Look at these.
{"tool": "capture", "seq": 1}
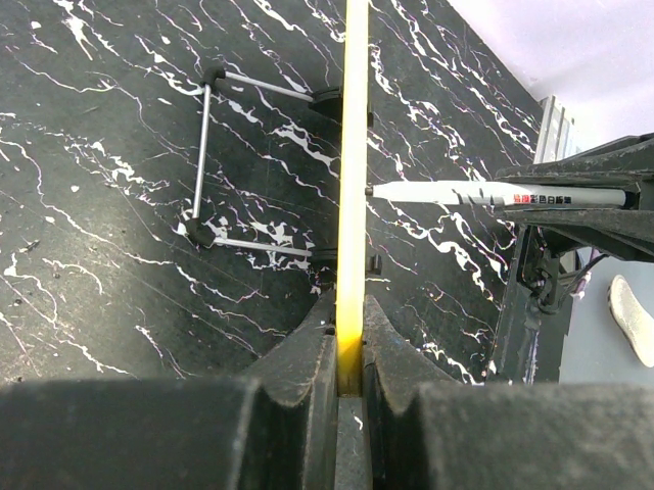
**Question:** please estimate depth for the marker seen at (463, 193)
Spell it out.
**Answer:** eighteen centimetres

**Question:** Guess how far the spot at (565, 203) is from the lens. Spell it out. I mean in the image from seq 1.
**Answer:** eighteen centimetres

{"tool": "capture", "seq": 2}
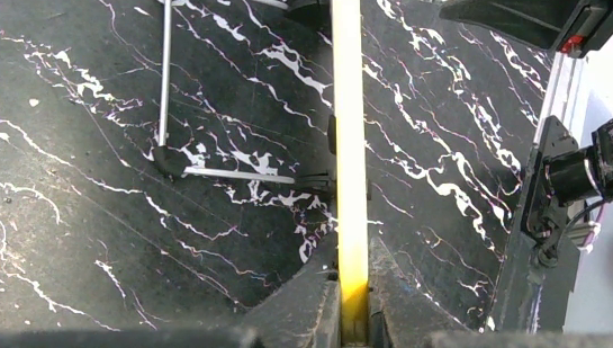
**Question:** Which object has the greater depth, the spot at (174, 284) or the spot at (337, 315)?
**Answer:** the spot at (174, 284)

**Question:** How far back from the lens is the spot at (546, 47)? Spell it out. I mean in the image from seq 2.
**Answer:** thirty-one centimetres

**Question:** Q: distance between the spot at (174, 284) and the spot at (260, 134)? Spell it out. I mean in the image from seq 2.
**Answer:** thirteen centimetres

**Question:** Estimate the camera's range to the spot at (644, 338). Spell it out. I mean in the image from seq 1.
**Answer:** sixty-seven centimetres

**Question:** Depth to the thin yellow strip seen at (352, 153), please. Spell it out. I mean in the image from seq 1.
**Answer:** twelve centimetres

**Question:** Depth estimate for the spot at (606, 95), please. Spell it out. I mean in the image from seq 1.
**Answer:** seventy centimetres

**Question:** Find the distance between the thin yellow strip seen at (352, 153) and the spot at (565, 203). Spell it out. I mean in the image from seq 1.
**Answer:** eleven centimetres

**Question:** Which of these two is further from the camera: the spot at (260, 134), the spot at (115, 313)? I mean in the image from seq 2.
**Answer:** the spot at (260, 134)

